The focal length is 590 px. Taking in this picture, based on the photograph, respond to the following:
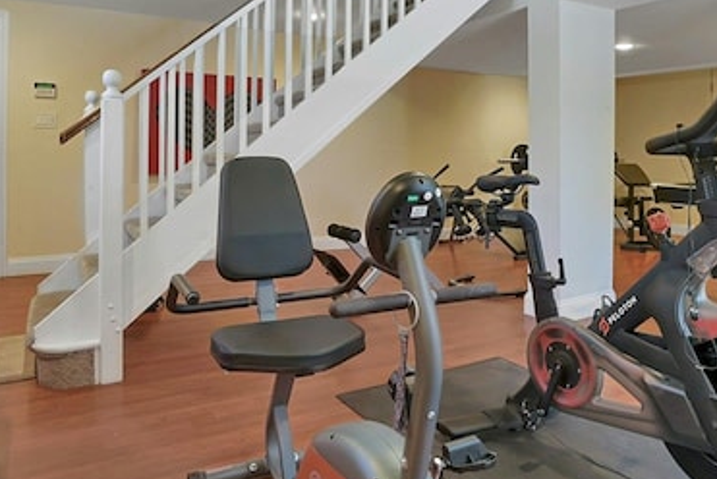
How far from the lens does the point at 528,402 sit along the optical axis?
2321mm

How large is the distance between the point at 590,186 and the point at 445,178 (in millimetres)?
3652

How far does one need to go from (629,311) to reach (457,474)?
0.78 m

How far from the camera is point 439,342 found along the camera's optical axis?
1.16 m

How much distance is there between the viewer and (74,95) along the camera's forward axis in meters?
5.11

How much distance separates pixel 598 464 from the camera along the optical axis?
2098 mm

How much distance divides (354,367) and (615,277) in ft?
9.74

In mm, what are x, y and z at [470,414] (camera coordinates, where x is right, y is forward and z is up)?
(460, 2453, -696)

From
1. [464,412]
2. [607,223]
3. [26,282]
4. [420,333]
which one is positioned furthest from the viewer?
[26,282]

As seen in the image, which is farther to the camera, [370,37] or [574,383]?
[370,37]

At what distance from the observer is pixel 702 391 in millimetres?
1532

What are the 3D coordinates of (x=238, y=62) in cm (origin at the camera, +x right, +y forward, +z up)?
(-68, 333, 102)

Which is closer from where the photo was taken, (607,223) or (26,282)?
(607,223)

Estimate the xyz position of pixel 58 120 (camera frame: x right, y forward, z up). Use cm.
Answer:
(-254, 511, 103)

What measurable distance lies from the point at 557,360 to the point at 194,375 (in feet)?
5.71

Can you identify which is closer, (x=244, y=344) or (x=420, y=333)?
(x=420, y=333)

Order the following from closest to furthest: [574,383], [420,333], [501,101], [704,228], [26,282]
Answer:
[420,333] → [704,228] → [574,383] → [26,282] → [501,101]

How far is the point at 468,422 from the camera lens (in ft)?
7.65

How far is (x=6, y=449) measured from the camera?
226 centimetres

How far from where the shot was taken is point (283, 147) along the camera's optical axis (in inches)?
136

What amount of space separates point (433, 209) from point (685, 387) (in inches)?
36.6

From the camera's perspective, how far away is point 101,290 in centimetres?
278

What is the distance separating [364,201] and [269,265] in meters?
4.76
